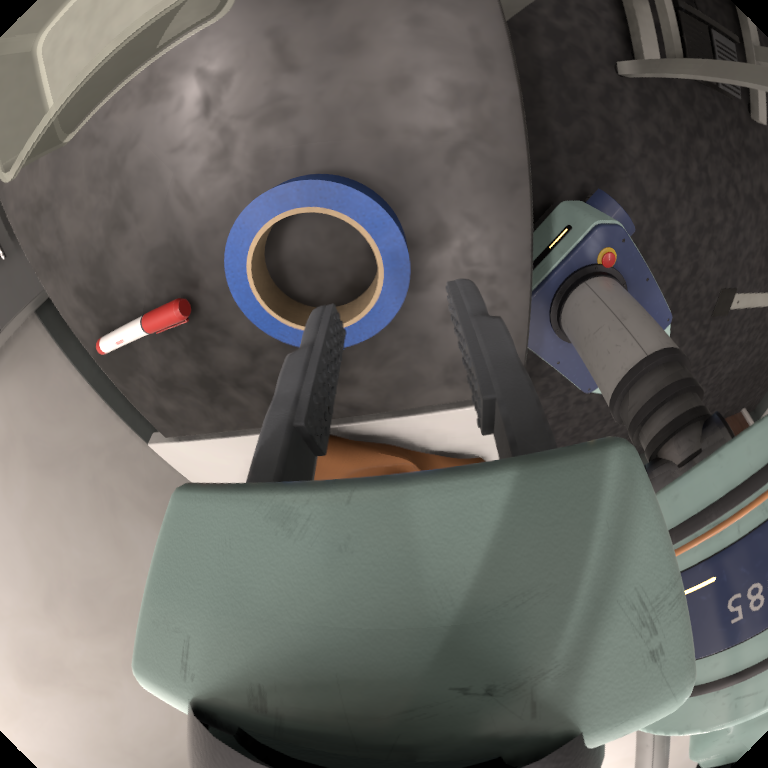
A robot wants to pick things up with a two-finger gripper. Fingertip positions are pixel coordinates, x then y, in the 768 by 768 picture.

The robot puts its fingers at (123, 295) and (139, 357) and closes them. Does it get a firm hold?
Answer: Yes

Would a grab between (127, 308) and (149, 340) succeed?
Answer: Yes

